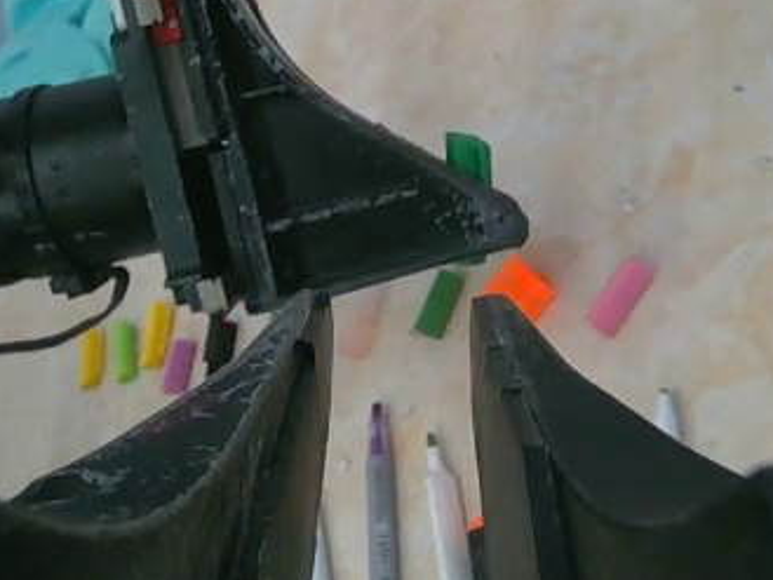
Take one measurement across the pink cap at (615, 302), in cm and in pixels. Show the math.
Actual size ≈ 3.1 cm
Endpoints: (598, 329), (644, 260)
Apparent size = √((644 - 598)² + (329 - 260)²) = 83 px
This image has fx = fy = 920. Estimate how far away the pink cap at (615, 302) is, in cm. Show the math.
Distance = focal length · actual size / apparent size = 920 · 3.1 / 83 = 34.4 cm
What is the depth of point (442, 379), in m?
0.396
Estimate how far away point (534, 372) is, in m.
0.110
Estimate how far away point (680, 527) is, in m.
0.041
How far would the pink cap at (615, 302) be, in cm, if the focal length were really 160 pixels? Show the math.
Distance = focal length · actual size / apparent size = 160 · 3.1 / 83 = 6.0 cm
